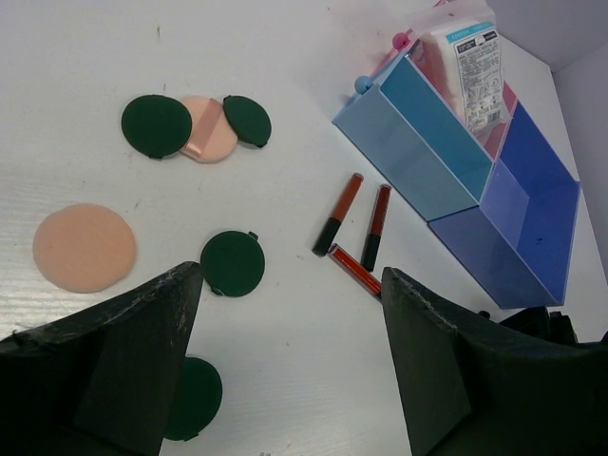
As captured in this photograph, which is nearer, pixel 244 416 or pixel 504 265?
pixel 244 416

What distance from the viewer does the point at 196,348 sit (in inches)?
10.76

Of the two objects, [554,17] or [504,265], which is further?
[554,17]

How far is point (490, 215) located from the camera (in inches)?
20.53

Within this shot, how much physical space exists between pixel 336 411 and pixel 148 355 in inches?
10.27

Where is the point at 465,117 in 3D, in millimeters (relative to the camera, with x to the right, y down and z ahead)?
(187, -132, 429)

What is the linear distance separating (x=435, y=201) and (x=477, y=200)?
4.4 cm

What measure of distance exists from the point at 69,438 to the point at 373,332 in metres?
0.319

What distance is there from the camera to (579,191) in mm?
529

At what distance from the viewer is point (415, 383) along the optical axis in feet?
0.337

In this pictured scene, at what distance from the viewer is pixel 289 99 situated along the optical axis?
0.380 metres

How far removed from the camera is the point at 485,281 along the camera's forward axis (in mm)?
465

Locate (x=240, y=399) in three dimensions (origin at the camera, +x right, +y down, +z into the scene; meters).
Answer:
(-0.048, 0.127, 0.282)

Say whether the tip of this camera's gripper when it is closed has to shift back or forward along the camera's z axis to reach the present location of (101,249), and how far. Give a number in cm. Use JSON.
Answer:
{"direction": "forward", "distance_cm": 9.9}

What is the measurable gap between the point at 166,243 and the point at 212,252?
0.034 m

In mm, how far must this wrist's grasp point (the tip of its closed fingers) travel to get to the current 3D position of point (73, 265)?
167

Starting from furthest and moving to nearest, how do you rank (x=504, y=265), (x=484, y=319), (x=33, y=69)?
(x=504, y=265) → (x=33, y=69) → (x=484, y=319)

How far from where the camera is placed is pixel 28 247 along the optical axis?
0.234 meters

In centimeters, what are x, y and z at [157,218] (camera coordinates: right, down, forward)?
(-11.1, -0.9, 28.1)

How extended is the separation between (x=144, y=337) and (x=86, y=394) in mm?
26

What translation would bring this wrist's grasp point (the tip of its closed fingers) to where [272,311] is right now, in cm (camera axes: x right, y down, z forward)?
(-2.1, 5.0, 16.3)

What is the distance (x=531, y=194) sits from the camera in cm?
59.0

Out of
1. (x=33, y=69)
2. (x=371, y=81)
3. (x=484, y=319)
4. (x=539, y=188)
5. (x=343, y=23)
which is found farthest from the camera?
(x=539, y=188)

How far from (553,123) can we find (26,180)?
2.817 ft

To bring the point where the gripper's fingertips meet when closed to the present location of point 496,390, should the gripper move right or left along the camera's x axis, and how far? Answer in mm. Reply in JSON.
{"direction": "right", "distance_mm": 37}

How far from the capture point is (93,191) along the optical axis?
10.30 inches

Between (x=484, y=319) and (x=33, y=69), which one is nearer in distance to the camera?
(x=484, y=319)
